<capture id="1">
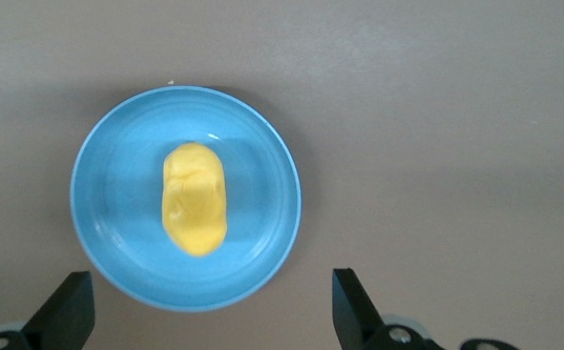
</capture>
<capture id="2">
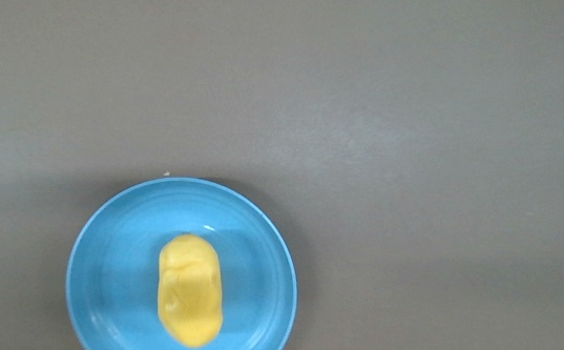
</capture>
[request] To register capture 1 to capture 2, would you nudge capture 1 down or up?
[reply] Down.
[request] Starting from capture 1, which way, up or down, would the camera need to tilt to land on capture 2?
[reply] Up.
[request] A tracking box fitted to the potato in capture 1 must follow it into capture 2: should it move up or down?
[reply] Down.
